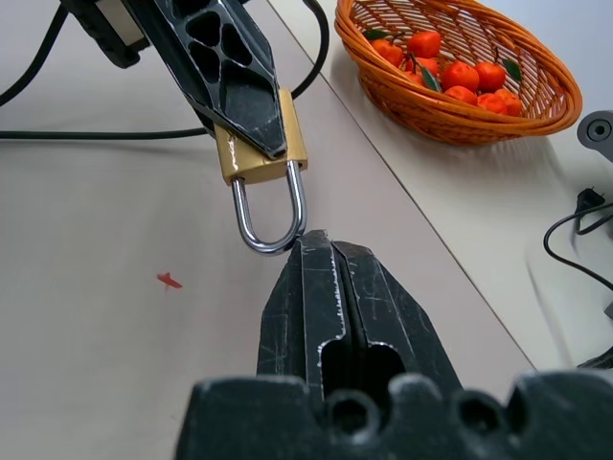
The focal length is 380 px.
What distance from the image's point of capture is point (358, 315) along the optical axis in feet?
0.216

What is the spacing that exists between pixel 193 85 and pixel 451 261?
0.875 ft

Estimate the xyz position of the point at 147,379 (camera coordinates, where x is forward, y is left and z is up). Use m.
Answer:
(0.192, 0.081, -0.078)

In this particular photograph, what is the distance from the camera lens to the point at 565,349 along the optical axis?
0.938ft

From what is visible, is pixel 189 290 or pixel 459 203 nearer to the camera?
pixel 189 290

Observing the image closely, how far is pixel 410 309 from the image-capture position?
70mm

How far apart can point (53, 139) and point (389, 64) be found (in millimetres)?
276

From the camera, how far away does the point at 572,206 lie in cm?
40.9

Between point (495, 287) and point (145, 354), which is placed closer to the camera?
point (145, 354)

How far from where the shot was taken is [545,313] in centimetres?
30.2

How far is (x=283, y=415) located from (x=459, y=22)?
58.2 cm

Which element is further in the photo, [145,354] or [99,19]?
[145,354]

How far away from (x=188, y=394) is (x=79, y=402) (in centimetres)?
5.0

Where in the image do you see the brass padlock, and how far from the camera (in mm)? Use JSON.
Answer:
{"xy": [240, 166], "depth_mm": 102}

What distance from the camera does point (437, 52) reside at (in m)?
0.454

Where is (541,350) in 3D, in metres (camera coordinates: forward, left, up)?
(0.279, -0.177, -0.091)

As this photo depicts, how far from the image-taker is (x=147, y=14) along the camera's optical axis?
3.90 inches

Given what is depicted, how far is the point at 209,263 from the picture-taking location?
0.797 ft
